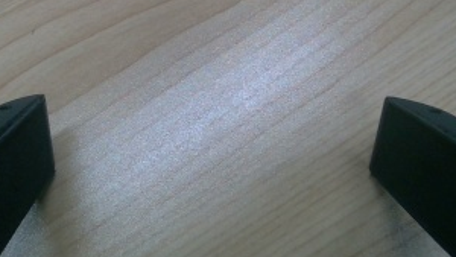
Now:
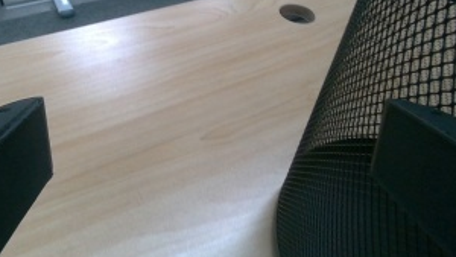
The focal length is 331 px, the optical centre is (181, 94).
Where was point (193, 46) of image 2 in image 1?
out of view
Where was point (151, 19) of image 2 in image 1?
out of view
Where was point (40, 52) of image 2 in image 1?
out of view
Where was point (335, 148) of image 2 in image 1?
out of view
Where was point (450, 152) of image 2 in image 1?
on the gripper
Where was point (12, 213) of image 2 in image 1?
on the gripper
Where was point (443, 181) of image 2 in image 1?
on the gripper
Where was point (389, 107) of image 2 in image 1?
on the gripper
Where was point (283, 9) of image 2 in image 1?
out of view
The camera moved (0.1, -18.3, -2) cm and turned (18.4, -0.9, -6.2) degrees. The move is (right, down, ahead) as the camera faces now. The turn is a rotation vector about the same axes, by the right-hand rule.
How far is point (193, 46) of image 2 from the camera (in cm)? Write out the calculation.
In image 1: out of view, so can't triangulate
Depth ≈ 39.1 cm
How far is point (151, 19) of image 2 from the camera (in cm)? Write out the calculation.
In image 1: out of view, so can't triangulate
Depth ≈ 42.8 cm
